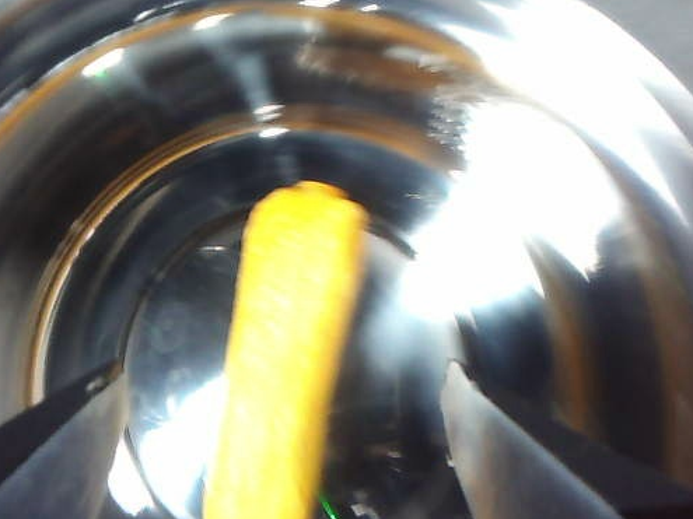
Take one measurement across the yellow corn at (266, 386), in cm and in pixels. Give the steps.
True size ≈ 3.6 cm
Endpoints: (220, 379), (330, 397)
Size in the image = sqrt((330 - 220)^2 + (397 - 379)^2) = 111 px
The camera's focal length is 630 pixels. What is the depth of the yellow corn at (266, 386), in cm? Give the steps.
Depth = focal length * true size / size in the image = 630 * 3.6 / 111 = 20.4 cm
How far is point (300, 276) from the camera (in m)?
0.197
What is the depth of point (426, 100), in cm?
20.5
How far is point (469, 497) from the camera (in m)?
0.118
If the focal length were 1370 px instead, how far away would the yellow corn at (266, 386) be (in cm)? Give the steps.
Depth = focal length * true size / size in the image = 1370 * 3.6 / 111 = 44.4 cm
